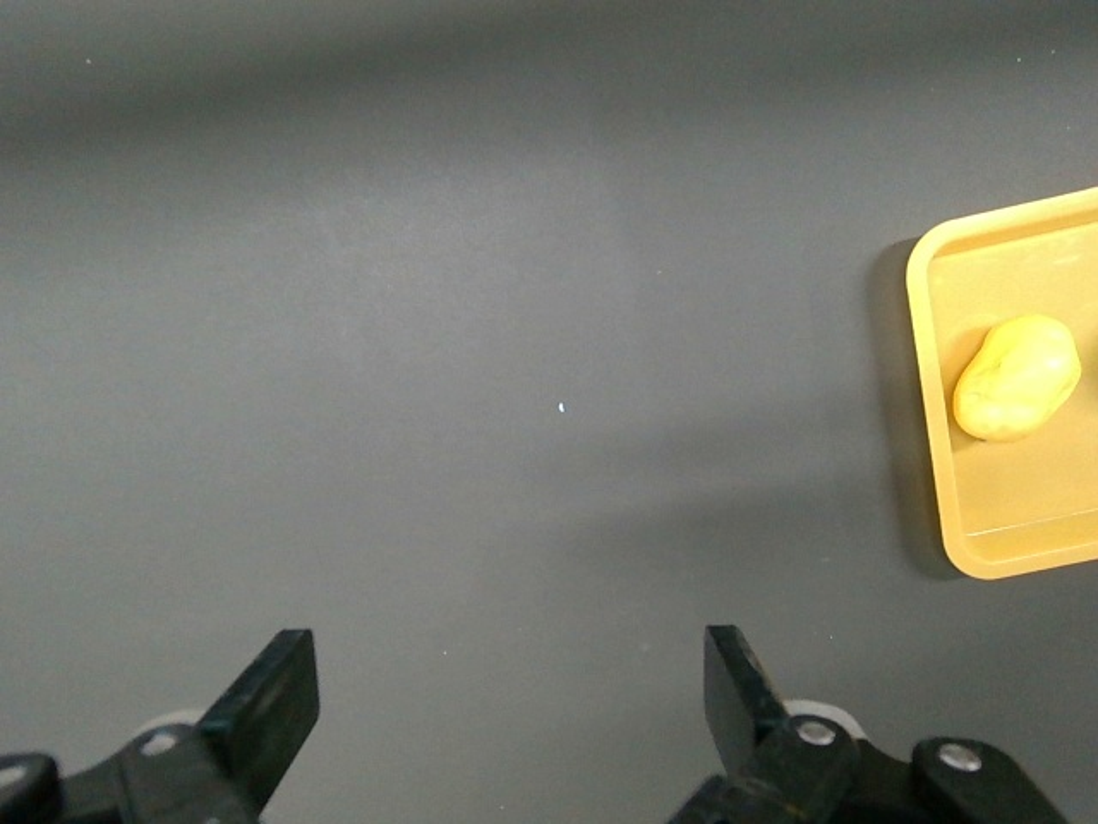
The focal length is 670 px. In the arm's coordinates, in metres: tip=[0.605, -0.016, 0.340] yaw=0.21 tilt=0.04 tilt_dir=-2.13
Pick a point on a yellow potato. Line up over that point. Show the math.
Yellow potato: at (1023, 373)
Going straight down, the gripper lands at: (552, 449)
Offset right in the image: about 0.325 m
Offset up in the image: about 0.053 m
Image right, in the arm's axes = (cos(yaw), sin(yaw)) = (cos(0.21), sin(0.21)) = (0.978, 0.208)
Image up, in the arm's axes = (-sin(yaw), cos(yaw)) = (-0.208, 0.978)
Move = offset right * image right + offset up * image up = 0.325 * (0.978, 0.208) + 0.053 * (-0.208, 0.978) = (0.307, 0.119) m
Target = tip + move = (0.605, -0.016) + (0.307, 0.119) = (0.912, 0.103) m
Length of the move = sqrt(0.307^2 + 0.119^2) = 0.329 m
Lined up before the move (within 0.02 m)? 0.329 >= 0.02, so no
